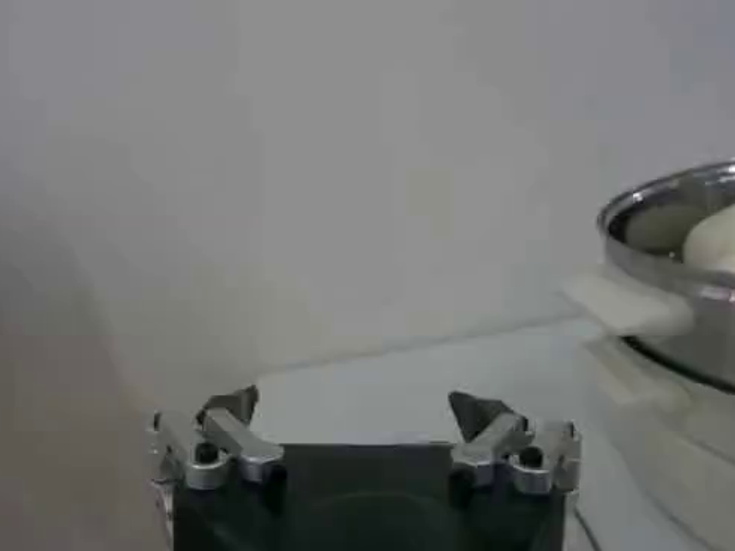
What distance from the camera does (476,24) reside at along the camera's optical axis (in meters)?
0.59

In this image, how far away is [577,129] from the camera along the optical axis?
2.042 ft

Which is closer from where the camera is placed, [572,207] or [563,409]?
[563,409]

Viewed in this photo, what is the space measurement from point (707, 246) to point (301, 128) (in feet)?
1.48

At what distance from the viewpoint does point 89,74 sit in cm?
62.0

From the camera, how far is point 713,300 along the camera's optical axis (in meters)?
0.28

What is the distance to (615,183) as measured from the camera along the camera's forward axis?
643 mm

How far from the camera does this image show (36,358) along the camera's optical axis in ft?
2.54

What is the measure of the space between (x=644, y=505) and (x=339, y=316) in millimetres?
426

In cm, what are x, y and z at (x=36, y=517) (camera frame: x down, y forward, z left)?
(46.5, 89.6, 63.6)

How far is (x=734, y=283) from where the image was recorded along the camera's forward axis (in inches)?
10.72

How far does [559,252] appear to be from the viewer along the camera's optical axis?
2.210 feet

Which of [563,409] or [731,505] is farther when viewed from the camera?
[563,409]

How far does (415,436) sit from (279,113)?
42.7cm

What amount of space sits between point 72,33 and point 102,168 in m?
0.17

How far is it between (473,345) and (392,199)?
9.05 inches

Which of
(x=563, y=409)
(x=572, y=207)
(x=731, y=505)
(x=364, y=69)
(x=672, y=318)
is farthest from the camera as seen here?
(x=572, y=207)

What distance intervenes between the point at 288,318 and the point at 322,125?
28.0 cm

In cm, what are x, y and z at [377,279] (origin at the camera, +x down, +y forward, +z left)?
(0.5, 69.8, -1.4)

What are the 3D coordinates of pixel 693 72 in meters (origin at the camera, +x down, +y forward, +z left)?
(-0.236, 0.599, -0.377)

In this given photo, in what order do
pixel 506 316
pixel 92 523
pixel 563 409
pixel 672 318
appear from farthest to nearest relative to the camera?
pixel 92 523
pixel 506 316
pixel 563 409
pixel 672 318

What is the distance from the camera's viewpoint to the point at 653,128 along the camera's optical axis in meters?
0.62
